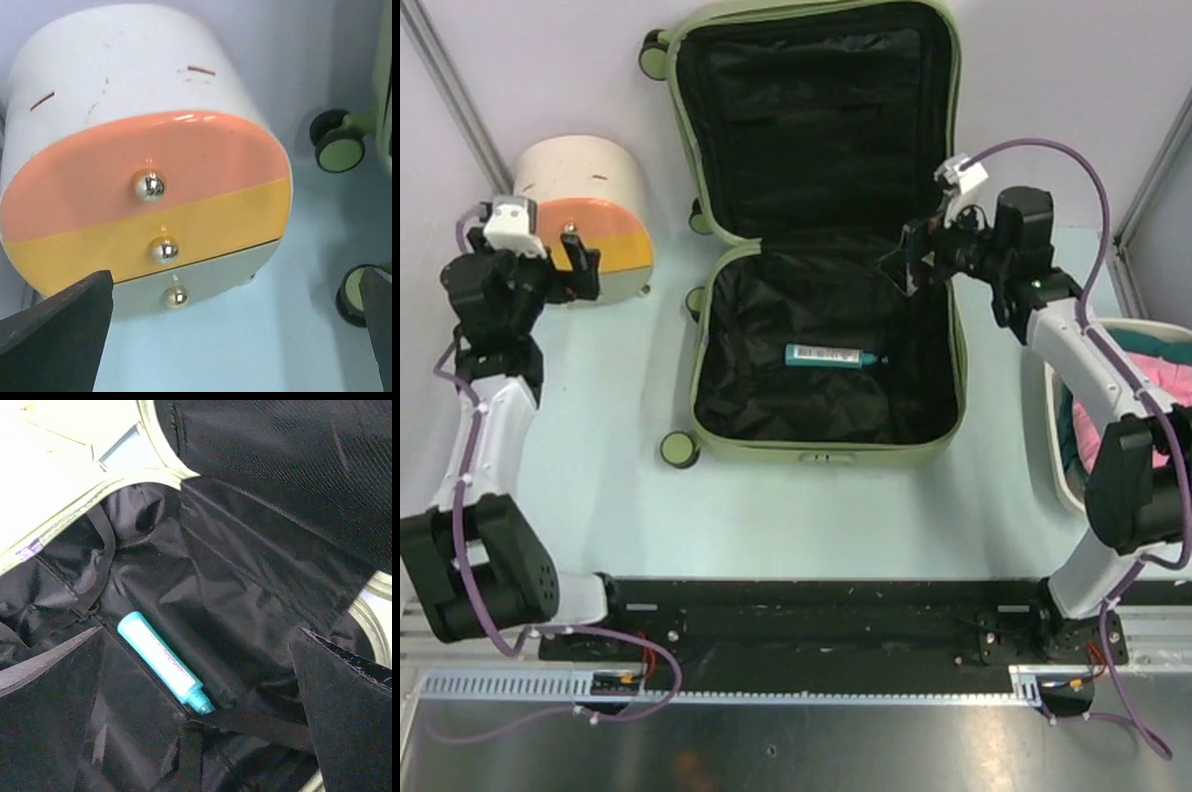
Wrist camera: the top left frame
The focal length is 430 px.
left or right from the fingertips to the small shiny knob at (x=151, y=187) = left
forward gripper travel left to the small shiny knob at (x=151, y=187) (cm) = 11.5
